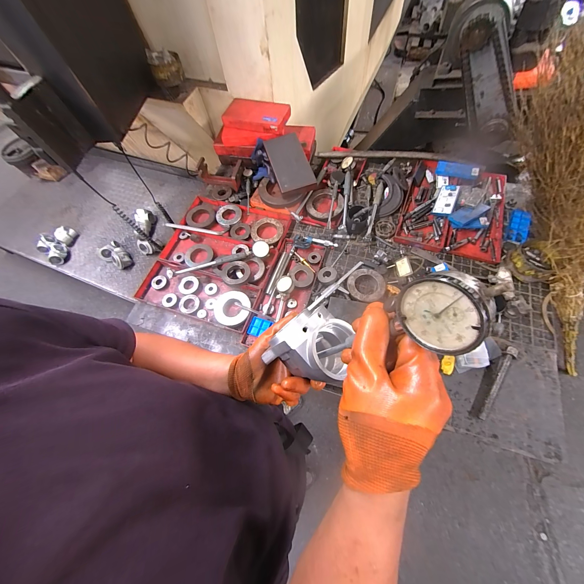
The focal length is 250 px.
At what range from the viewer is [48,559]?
151mm

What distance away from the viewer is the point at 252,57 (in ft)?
2.858

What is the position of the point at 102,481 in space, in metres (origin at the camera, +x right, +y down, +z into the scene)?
(-0.144, 0.144, 0.190)

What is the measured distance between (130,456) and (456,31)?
1.382 metres

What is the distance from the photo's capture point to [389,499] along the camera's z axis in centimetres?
18.3

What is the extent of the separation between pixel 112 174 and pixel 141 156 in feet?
1.210

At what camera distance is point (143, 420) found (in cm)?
24.7

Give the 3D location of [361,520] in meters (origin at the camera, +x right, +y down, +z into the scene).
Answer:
(0.052, 0.171, 0.186)

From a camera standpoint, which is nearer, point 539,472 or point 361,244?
point 361,244

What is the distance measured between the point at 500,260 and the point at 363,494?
35.60 inches

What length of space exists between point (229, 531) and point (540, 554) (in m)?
1.854

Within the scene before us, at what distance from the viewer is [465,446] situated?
52.74 inches

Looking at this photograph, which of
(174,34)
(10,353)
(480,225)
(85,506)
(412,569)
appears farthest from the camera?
(412,569)

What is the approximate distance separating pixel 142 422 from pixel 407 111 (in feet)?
4.550

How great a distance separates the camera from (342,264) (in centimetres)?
84.5

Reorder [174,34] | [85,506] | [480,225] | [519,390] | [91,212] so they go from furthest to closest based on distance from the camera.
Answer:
1. [91,212]
2. [174,34]
3. [480,225]
4. [519,390]
5. [85,506]

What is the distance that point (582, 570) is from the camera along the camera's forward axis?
45.96 inches

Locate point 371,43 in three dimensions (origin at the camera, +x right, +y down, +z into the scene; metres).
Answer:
(0.395, -1.235, 1.240)

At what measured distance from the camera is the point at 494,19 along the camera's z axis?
2.485ft

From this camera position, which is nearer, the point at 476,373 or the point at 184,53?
the point at 476,373

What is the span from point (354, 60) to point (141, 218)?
158.9 cm

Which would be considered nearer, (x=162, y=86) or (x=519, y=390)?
(x=519, y=390)

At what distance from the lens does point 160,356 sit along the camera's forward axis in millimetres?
408
